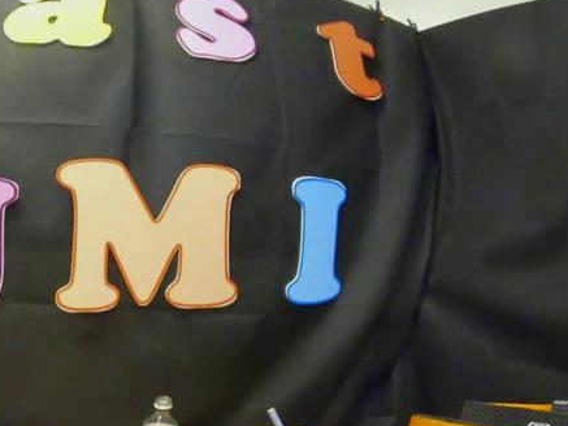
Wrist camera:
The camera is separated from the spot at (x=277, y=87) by 85.7 cm.
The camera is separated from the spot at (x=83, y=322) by 63.8 cm.
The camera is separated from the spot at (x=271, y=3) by 91.3 cm.
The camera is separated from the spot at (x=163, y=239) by 70.2 cm.
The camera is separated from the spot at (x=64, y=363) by 61.6 cm.
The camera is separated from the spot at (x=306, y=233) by 82.5 cm.
